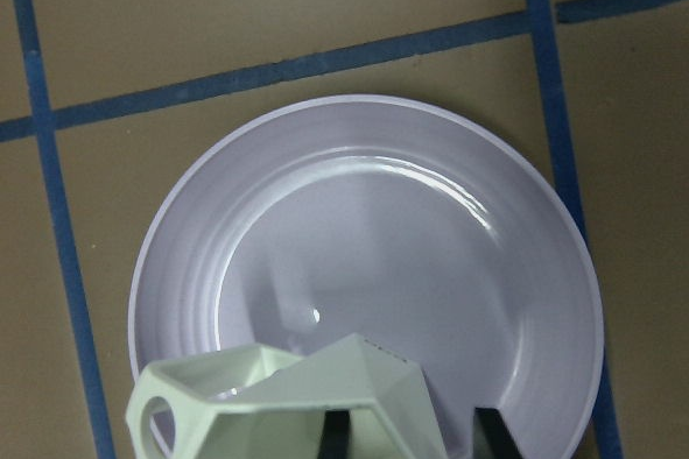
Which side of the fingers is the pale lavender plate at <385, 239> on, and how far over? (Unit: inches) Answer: left by 0.3 in
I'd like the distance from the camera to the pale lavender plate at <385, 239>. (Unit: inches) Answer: 9.4 in
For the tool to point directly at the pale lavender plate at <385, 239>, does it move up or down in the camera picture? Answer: up
